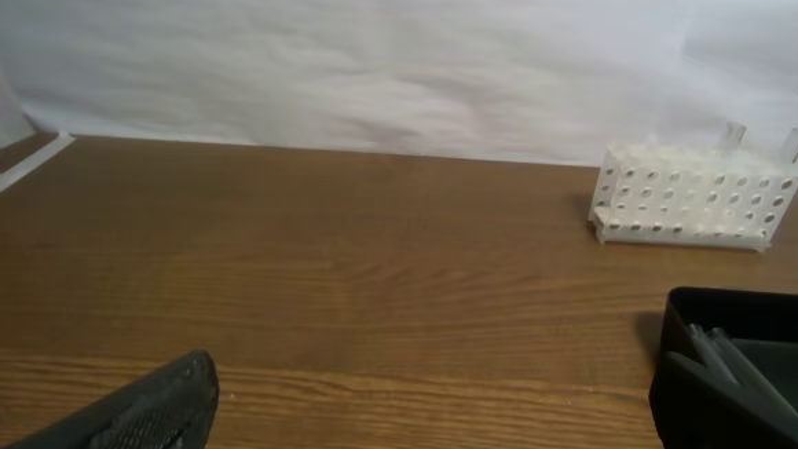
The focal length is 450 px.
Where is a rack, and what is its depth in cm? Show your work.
Position in the image: (695, 192)
Edge pixels: (598, 178), (797, 190)
Span in the image = √((797 − 598)² + (190 − 178)²) = 199 px
Actual span ≈ 18.8 cm
Distance = focal length × actual span ÷ span in the image = 450 × 18.8 ÷ 199 = 42.5 cm
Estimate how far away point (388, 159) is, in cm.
61.6
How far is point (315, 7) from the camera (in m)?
0.54
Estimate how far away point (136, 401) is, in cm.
7.3
